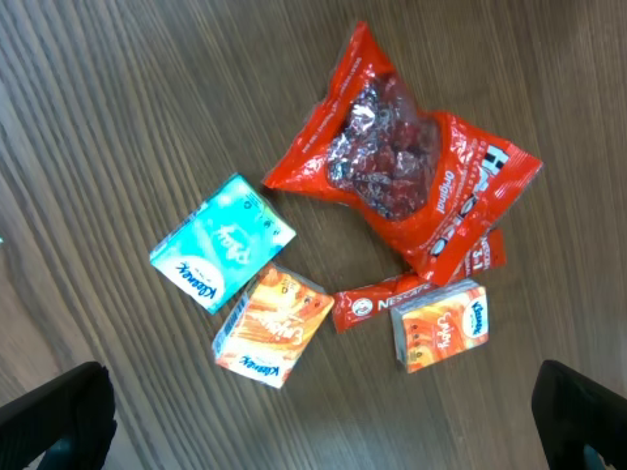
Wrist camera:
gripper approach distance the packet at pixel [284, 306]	16 centimetres.
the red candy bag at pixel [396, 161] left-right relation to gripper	Right.
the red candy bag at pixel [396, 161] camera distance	27 centimetres.
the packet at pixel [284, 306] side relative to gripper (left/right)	Left.
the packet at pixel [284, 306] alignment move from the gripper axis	Left 3 centimetres, down 9 centimetres.
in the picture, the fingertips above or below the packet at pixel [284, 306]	Below.
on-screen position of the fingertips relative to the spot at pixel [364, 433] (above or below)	Above.
